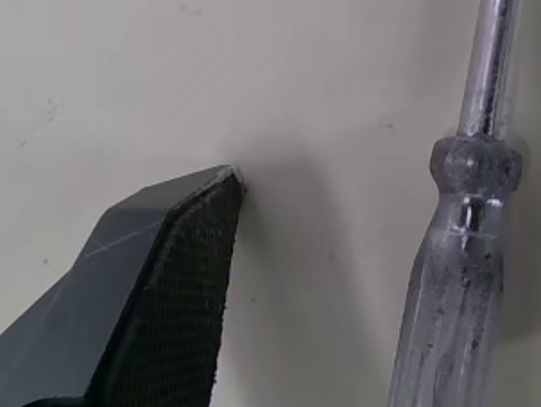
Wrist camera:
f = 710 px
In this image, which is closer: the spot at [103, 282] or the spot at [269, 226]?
The spot at [103, 282]
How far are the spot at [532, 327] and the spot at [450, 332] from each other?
0.6 in
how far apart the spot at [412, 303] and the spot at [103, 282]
1.6 in
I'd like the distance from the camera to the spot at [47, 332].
2.7 in
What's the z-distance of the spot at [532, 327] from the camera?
3.8 in
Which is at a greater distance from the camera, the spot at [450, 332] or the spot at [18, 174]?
The spot at [18, 174]
